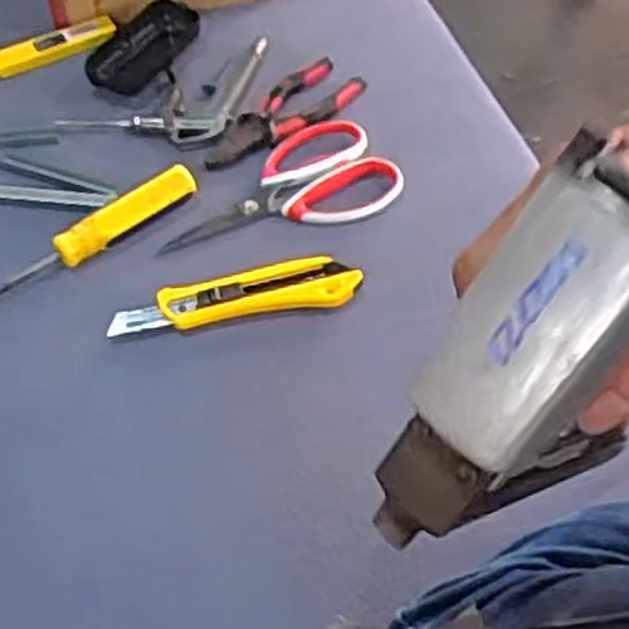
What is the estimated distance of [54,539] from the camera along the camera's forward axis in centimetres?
55.5

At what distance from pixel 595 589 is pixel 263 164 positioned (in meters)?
0.43

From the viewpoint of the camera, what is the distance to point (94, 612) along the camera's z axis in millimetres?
532

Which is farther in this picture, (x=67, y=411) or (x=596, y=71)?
(x=596, y=71)

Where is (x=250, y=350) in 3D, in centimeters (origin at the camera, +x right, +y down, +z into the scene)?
(-4.3, 2.4, 63.3)

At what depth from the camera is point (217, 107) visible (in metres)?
0.77

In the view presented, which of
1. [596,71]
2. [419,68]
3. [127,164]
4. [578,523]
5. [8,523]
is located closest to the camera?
[578,523]

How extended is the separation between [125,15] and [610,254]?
71.1cm

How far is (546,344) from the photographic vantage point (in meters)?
0.25

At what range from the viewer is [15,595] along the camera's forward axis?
1.744 feet

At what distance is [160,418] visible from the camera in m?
0.60

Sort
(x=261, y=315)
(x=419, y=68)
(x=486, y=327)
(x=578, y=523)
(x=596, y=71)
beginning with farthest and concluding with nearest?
(x=596, y=71) → (x=419, y=68) → (x=261, y=315) → (x=578, y=523) → (x=486, y=327)

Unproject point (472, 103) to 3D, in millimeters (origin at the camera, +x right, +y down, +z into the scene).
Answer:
(131, -174, 795)

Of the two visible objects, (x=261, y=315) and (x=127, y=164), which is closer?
(x=261, y=315)

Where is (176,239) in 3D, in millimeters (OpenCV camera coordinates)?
(-101, -55, 694)

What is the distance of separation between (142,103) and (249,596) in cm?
43.6

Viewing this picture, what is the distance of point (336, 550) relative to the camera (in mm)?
558

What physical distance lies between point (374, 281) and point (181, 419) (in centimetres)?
17.1

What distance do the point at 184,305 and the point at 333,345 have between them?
106mm

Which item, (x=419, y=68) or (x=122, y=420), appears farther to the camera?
(x=419, y=68)

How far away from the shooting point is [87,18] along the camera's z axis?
2.754 ft

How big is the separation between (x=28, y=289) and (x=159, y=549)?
220 millimetres

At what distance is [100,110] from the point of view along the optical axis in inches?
30.88
